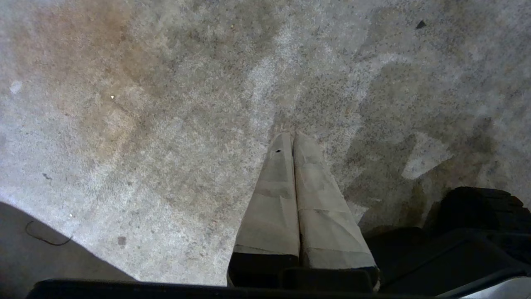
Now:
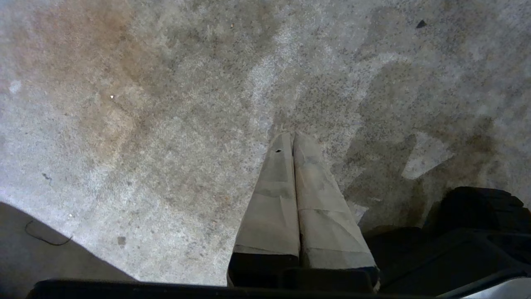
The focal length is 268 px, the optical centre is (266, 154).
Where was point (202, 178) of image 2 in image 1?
[202, 178]
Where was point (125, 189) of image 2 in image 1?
[126, 189]
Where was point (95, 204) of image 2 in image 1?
[95, 204]
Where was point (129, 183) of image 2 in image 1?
[129, 183]
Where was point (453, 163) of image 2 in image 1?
[452, 163]
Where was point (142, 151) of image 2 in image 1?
[142, 151]
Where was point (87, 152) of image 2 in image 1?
[88, 152]
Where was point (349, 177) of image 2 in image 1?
[349, 177]
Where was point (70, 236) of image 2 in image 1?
[70, 236]
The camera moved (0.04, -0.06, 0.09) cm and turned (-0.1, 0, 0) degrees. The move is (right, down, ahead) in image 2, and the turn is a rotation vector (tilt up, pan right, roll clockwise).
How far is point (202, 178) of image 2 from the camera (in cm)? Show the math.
In image 1: (202, 178)
Lens distortion: small
Corrected for the turn = (202, 178) rotated by (0.1, 0, 0) degrees = (202, 178)
Parallax in x = 202 - 202 = 0 px, too small to triangulate
Depth by eye ≈ 49.9 cm
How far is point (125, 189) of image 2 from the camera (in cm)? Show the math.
In image 1: (126, 189)
Lens distortion: small
Corrected for the turn = (126, 189) rotated by (0.1, 0, 0) degrees = (126, 189)
Parallax in x = 126 - 125 = 1 px, too small to triangulate
Depth by eye ≈ 51.7 cm
